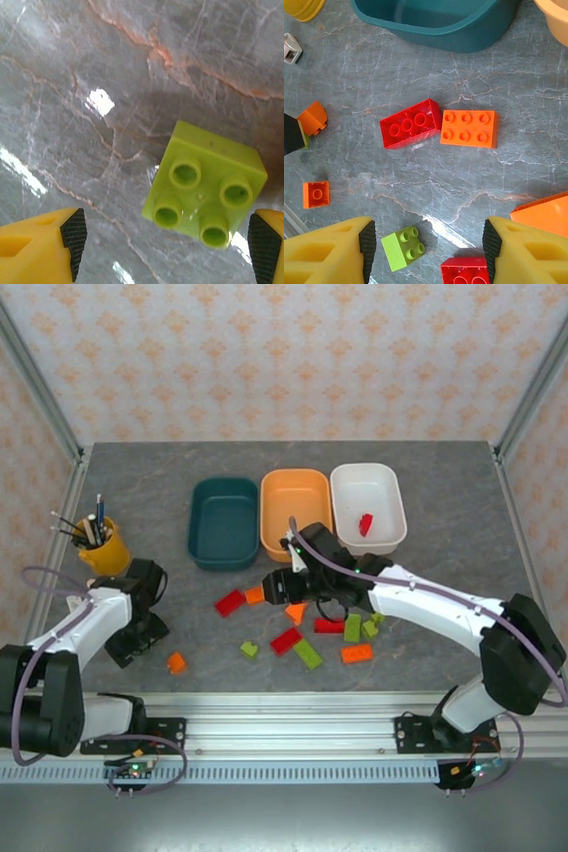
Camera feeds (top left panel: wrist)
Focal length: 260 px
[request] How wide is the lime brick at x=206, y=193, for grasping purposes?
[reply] Approximately 3.0cm.
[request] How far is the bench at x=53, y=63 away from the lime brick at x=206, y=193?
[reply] Approximately 7.3cm.
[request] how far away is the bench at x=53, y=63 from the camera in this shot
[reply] Approximately 9.9cm.
